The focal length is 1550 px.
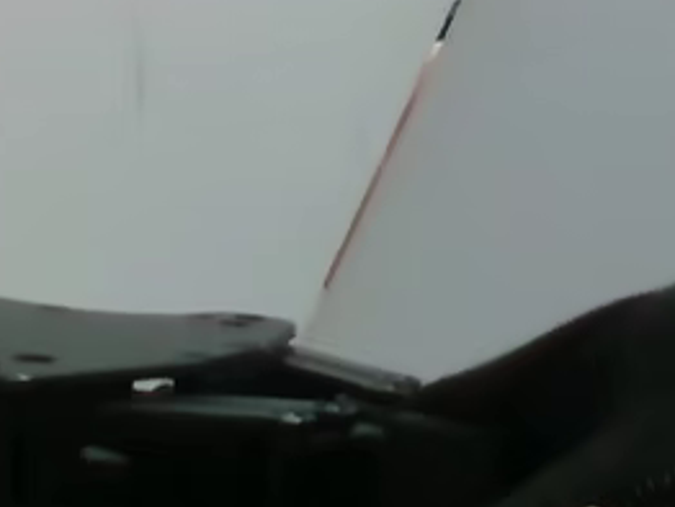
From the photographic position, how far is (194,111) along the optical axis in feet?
2.537

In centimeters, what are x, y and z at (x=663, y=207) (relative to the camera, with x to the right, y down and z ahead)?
(14.5, -2.1, 69.2)

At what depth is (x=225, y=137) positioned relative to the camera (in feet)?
2.566

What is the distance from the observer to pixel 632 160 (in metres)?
0.706

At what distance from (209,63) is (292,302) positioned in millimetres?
132

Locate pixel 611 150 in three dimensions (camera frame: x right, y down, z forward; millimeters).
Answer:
(125, -47, 713)

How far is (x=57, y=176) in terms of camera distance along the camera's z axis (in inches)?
29.59

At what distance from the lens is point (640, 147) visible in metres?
0.707

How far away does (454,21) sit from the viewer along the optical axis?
0.783 meters

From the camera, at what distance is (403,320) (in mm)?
749

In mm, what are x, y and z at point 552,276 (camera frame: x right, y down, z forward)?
(98, 11, 712)

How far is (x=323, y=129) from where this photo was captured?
0.798 m

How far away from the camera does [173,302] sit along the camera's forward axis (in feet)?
2.570

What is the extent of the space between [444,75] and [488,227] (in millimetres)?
88
